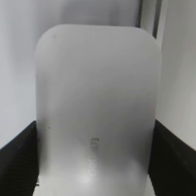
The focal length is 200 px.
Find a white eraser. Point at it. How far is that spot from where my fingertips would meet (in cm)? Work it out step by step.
Where the fingertips would meet: pixel (93, 132), depth ≈ 12.1 cm
White eraser: pixel (96, 106), depth ≈ 10.0 cm
Forward = object depth - fingertip depth = 10.0 - 12.1 = -2.1 cm
Right of the fingertips ≈ 0.2 cm
Down from the fingertips ≈ -1.8 cm
Distance = sqrt(forward^2 + right^2 + down^2) = sqrt((-2.1)^2 + 0.2^2 + (-1.8)^2) = 2.8 cm
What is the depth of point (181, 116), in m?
0.182
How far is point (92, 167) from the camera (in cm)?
10.7
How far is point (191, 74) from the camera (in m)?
0.166
